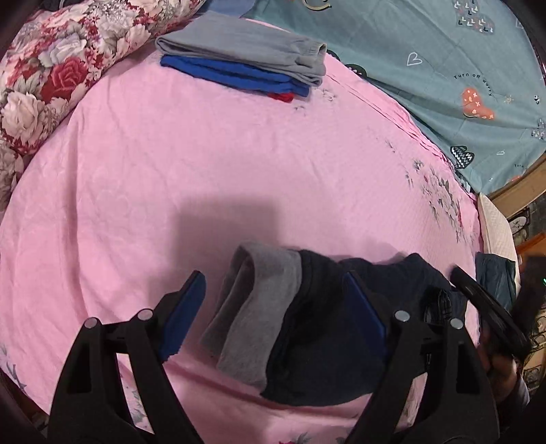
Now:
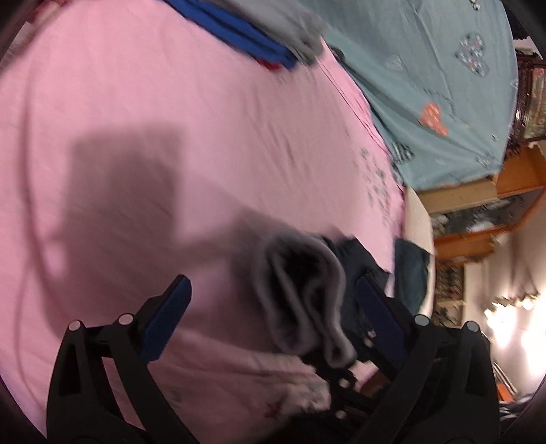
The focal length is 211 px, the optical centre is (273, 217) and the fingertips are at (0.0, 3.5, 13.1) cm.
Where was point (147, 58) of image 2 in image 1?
[163, 114]
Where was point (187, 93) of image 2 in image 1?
[199, 135]
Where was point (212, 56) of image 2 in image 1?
[220, 101]
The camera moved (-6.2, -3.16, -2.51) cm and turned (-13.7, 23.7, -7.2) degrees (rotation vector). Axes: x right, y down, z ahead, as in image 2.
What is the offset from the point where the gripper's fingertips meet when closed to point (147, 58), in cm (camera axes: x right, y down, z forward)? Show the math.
In image 1: (163, 114)
Lens distortion: noticeable, but triangulation still works here
With the camera's turn undone = (163, 114) rotated by (13.7, -23.7, 7.2) degrees = (-11, -64)
Parallax in x = -11 - 147 = -158 px
Pixels from centre = -11 - 273 = -284 px
Depth = (focal length * move right - pixels from centre * move ahead) / parallax = (211 * (-6.2) - (-284) * (-2.51)) / (-158) = (-1308.2 - 712.84) / (-158) = -2021.04 / (-158) = 12.8 cm
Right of the camera ~ -11.8 cm
Down from the camera ~ -15.0 cm
From the fingertips = (right, down, depth) - fingertips = (-11.8, -15.0, 12.8) - (0.0, 3.5, 13.1) = (-11.8, -18.5, -0.3) cm
Would closing now pinch that exact spot? no
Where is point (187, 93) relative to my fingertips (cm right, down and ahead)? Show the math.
In image 1: (199, 135)
Lens distortion: noticeable, but triangulation still works here
With the camera's turn undone = (199, 135) rotated by (13.7, -23.7, 7.2) degrees = (71, 9)
Parallax in x = 71 - 187 = -116 px
Pixels from centre = 71 - 273 = -202 px
Depth = (focal length * move right - pixels from centre * move ahead) / parallax = (211 * (-6.2) - (-202) * (-2.51)) / (-116) = (-1308.2 - 507.02) / (-116) = -1815.22 / (-116) = 15.6 cm
Right of the camera ~ -7.8 cm
Down from the camera ~ -11.2 cm
From the fingertips = (right, down, depth) - fingertips = (-7.8, -11.2, 15.6) - (0.0, 3.5, 13.1) = (-7.8, -14.7, 2.5) cm
Would closing now pinch that exact spot? no
